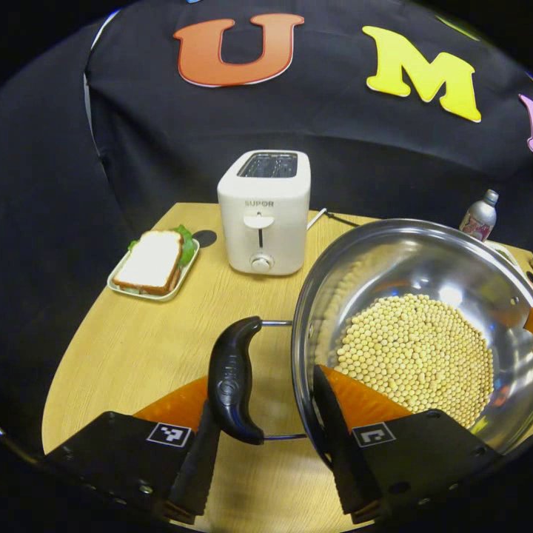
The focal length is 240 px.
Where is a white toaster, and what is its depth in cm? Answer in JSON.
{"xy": [266, 182], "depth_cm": 27.9}
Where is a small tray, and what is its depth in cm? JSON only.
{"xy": [166, 297], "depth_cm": 30.7}
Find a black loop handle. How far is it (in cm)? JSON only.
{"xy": [229, 365], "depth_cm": 11.4}
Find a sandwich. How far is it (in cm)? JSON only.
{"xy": [163, 249], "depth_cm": 34.8}
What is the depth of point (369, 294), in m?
0.222
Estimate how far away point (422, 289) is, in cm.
22.9
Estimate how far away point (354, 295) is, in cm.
21.5
